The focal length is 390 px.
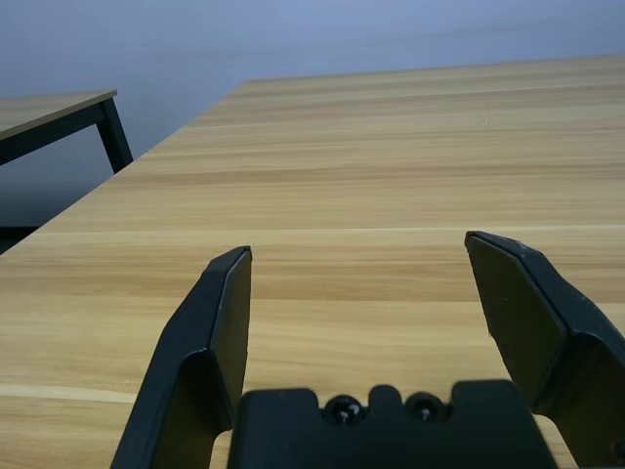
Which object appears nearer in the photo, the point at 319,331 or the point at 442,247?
the point at 319,331

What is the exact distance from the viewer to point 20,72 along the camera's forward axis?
2.986ft

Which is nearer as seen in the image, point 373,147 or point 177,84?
point 373,147

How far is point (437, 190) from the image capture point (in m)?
0.331

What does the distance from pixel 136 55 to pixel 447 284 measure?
0.875 meters

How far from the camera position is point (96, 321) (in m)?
0.224

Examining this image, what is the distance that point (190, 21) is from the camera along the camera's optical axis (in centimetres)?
77.7

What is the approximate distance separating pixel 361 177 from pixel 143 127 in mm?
750

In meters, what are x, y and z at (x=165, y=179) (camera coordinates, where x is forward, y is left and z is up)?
(0.402, 0.154, 0.060)

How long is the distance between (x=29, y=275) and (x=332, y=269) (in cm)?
21.6

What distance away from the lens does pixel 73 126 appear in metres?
0.698

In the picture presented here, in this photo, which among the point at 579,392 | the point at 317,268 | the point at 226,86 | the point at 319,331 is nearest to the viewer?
the point at 579,392

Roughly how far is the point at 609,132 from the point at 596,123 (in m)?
0.028

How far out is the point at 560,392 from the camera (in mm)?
81

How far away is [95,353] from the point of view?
0.203m

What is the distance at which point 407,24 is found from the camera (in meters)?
0.705

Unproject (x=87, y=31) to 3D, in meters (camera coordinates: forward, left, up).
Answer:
(0.830, 0.490, 0.445)

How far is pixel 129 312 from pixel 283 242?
0.112 m

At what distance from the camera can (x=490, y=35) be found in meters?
0.688

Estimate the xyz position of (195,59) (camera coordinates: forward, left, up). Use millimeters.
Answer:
(814, 249, 377)

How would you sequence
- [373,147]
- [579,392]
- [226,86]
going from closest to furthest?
1. [579,392]
2. [373,147]
3. [226,86]

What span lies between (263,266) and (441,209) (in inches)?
5.79

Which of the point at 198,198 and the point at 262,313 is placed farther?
the point at 198,198
